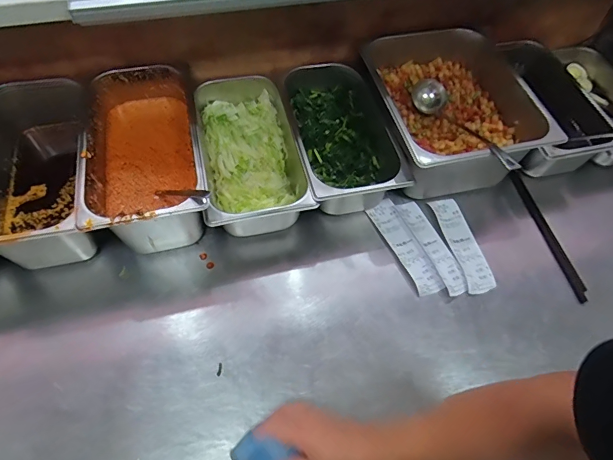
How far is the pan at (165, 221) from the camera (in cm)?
66.2
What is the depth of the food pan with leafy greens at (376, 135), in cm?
75.3
